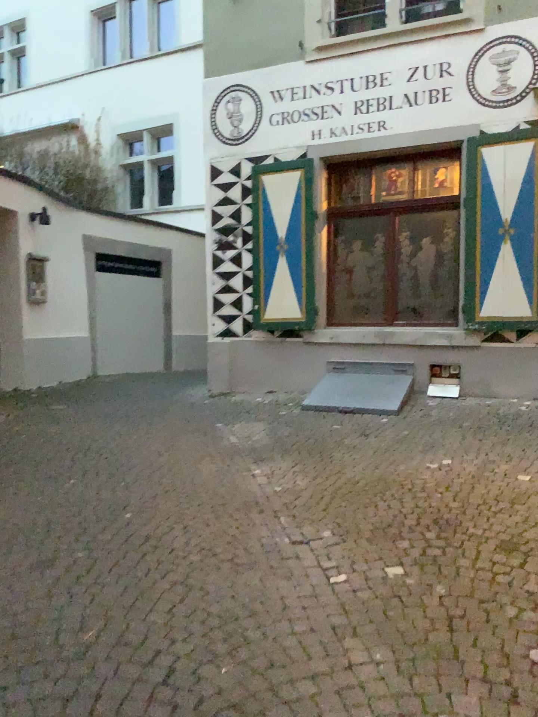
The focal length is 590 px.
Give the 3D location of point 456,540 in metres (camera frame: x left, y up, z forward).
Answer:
(-0.94, -0.94, 2.94)

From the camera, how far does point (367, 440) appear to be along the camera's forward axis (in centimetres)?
488

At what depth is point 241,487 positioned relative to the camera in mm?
3873

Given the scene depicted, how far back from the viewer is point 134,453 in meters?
4.52

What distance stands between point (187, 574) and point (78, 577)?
46 cm

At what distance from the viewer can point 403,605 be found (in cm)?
240

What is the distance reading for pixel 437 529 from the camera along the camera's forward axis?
3.09 m

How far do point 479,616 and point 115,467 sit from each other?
264 cm

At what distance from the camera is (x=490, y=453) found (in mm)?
4219

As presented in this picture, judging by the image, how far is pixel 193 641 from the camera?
2.11m

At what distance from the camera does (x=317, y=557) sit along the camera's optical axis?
2.84 meters

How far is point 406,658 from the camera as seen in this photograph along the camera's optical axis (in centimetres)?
206

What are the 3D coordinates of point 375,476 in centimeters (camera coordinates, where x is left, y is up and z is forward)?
(-72, -84, 397)

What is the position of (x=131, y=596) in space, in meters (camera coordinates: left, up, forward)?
(0.55, -0.99, 2.39)

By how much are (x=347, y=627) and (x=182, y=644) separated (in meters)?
0.62

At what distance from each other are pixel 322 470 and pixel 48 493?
181 centimetres

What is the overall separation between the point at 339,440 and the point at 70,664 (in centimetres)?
327
